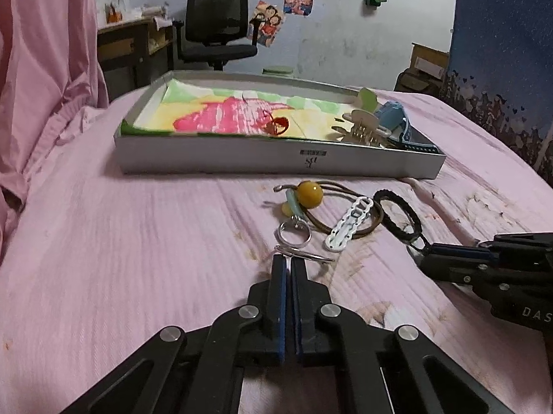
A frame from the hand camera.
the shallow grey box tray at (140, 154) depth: 16.9 cm
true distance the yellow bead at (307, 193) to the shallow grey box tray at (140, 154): 13.1 cm
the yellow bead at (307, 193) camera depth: 16.0 cm
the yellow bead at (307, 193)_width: 1.7 cm
